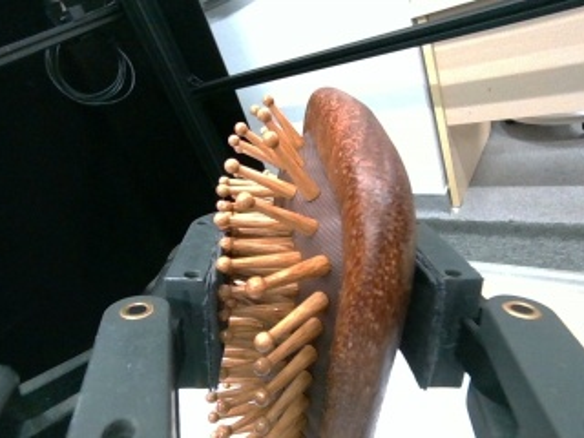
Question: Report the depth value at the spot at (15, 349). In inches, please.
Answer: Approximately 45.5 in.

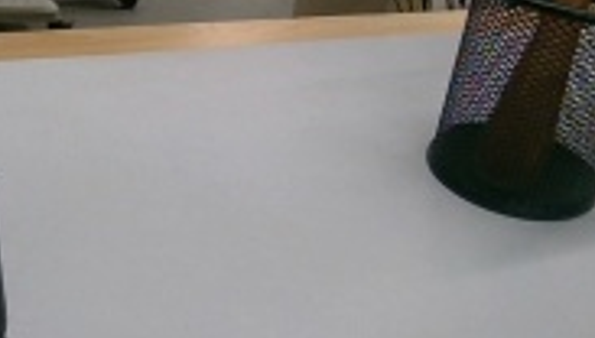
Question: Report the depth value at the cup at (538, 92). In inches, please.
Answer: Approximately 11.8 in.

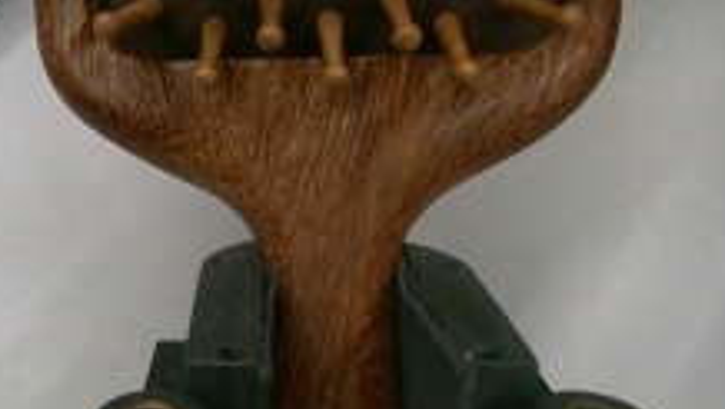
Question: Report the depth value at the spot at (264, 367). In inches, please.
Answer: Approximately 2.8 in.

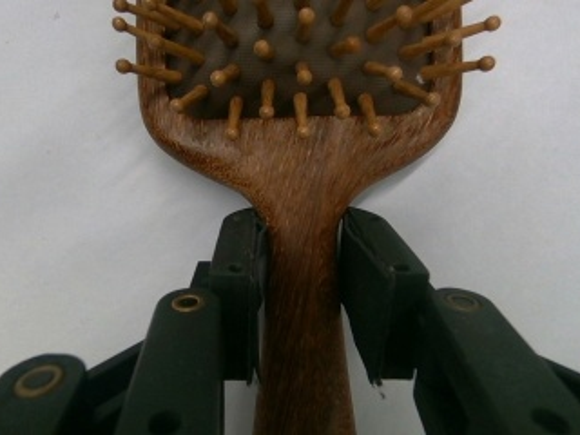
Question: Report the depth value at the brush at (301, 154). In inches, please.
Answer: Approximately 3.4 in.

